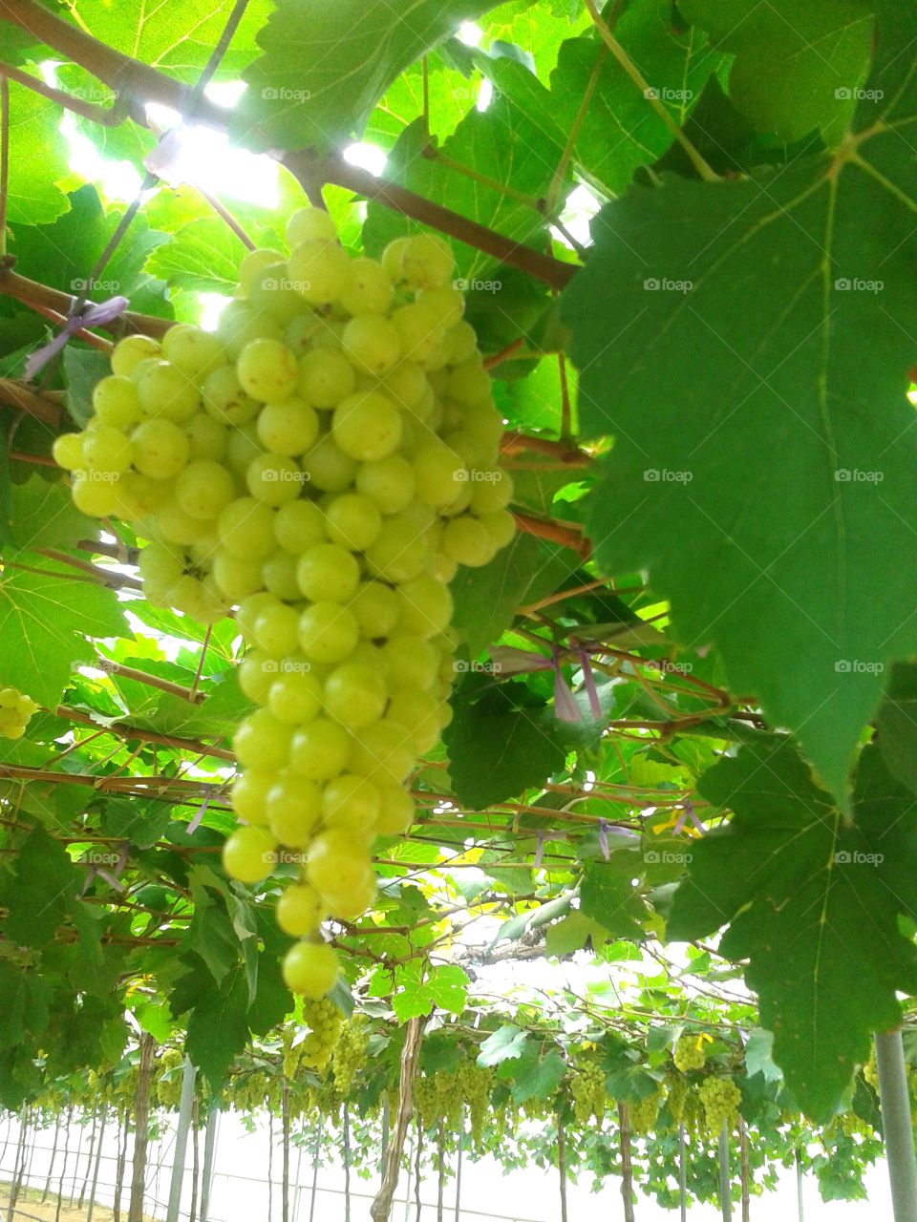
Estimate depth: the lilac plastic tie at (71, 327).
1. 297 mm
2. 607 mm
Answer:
2.
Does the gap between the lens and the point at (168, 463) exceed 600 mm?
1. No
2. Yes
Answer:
1.
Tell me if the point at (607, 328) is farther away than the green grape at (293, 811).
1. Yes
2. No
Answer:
1.
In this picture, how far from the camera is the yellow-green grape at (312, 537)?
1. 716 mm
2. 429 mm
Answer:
2.
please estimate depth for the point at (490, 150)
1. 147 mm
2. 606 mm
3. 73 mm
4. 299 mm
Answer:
2.
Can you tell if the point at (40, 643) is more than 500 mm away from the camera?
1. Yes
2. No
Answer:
1.
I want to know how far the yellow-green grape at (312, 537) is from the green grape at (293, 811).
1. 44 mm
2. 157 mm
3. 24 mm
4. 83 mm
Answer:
4.
